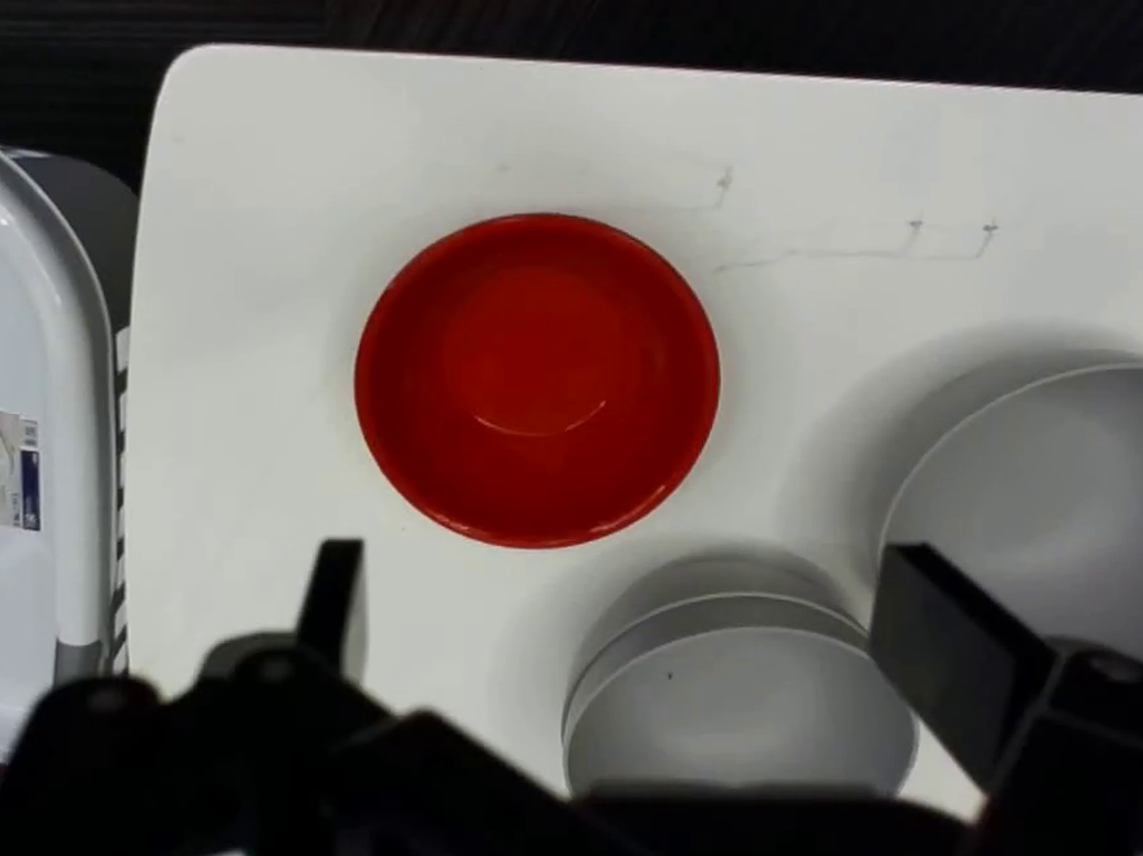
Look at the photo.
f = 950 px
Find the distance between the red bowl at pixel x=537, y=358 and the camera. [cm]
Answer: 47.8
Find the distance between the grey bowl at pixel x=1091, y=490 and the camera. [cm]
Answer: 48.1
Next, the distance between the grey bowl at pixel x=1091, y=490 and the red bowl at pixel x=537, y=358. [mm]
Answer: 288
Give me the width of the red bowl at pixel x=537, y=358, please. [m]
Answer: 0.162
